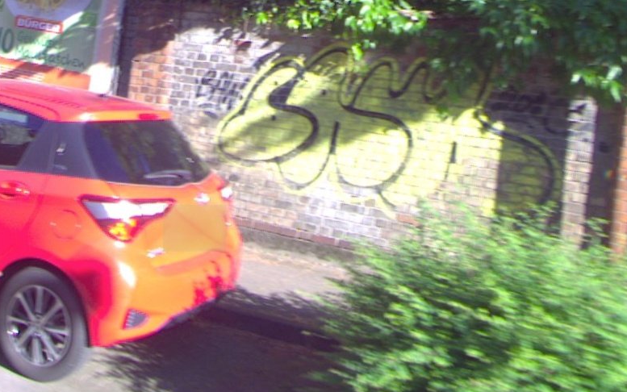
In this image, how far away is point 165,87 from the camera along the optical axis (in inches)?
312

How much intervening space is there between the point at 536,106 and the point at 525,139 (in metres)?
0.27

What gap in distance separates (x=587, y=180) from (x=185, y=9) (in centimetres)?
395

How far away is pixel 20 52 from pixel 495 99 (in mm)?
5179

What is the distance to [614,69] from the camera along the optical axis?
6370 millimetres

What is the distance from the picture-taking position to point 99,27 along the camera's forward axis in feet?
27.1

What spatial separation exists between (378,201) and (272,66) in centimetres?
157

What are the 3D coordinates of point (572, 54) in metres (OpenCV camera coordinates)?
(1.95, -1.06, 6.47)

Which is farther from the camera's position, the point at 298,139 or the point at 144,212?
the point at 298,139

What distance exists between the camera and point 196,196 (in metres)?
4.57

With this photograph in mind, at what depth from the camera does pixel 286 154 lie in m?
7.60

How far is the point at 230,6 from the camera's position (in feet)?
25.1

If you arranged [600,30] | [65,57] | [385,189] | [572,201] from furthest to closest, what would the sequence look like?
1. [65,57]
2. [385,189]
3. [572,201]
4. [600,30]

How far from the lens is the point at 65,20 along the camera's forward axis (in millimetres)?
8408

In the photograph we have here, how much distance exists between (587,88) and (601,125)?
30 centimetres

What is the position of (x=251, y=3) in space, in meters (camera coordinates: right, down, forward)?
(-0.59, -1.76, 7.50)

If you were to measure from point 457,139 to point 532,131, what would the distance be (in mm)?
593

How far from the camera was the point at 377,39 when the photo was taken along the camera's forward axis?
23.4 ft

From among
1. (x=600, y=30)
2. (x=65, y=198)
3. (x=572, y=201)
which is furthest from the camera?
(x=572, y=201)

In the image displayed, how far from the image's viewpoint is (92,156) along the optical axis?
424 cm

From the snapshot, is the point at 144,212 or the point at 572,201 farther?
the point at 572,201

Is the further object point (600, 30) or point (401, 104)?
point (401, 104)

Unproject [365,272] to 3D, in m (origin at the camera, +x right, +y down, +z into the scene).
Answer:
(0.42, 0.63, 7.36)
